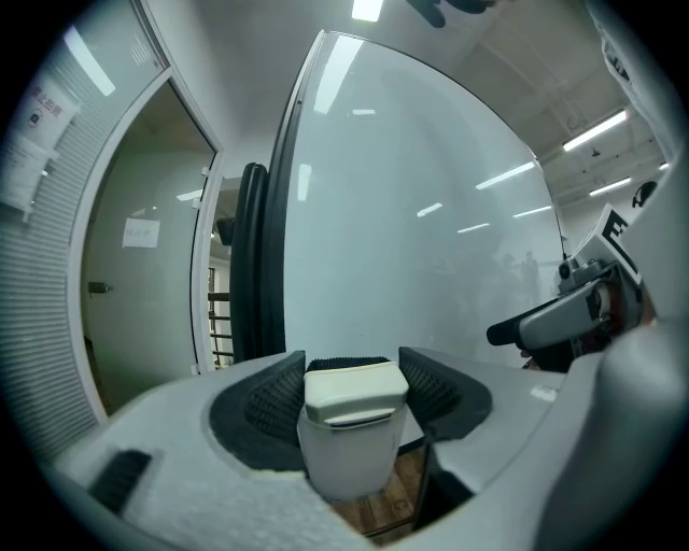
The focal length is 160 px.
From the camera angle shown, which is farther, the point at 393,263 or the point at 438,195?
the point at 438,195

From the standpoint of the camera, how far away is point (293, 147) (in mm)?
130

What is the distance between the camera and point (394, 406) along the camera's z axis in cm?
6.3

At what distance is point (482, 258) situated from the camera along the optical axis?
19.3cm

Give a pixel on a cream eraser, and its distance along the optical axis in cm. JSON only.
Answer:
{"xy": [354, 389], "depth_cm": 6.3}

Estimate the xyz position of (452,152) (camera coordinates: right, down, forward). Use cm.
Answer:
(16.6, -19.4, 19.4)

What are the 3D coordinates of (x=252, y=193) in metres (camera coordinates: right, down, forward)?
(-0.076, -0.065, 0.111)

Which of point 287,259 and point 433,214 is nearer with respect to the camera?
point 287,259

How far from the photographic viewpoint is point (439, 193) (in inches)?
7.03

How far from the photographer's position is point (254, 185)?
0.367 feet

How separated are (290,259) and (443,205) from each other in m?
0.190

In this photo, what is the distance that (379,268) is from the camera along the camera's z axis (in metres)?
0.146

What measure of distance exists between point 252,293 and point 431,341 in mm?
178

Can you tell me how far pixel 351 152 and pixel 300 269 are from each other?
0.438 ft

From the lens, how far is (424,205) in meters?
0.169

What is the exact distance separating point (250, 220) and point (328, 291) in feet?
0.275

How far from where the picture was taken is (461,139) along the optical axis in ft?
0.673

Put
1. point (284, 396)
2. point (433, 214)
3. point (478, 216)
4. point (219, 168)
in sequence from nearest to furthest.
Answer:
point (284, 396) < point (433, 214) < point (478, 216) < point (219, 168)
